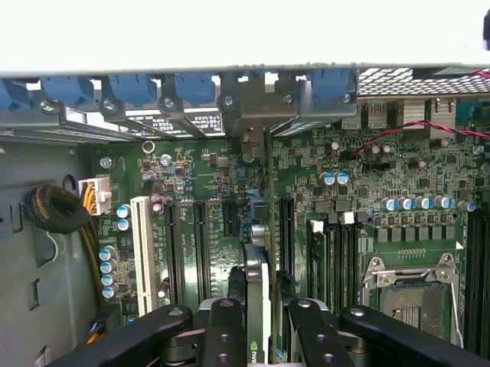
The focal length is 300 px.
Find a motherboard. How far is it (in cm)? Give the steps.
Location: (370, 223)
Edge pixels: (111, 206), (480, 233)
Size in the image = sqrt((480 - 111)^2 + (233 - 206)^2) = 370 px
True size ≈ 27.4 cm
Depth = focal length * true size / size in the image = 300 * 27.4 / 370 = 22.2 cm
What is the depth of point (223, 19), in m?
0.062
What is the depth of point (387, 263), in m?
0.226
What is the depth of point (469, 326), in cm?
23.4
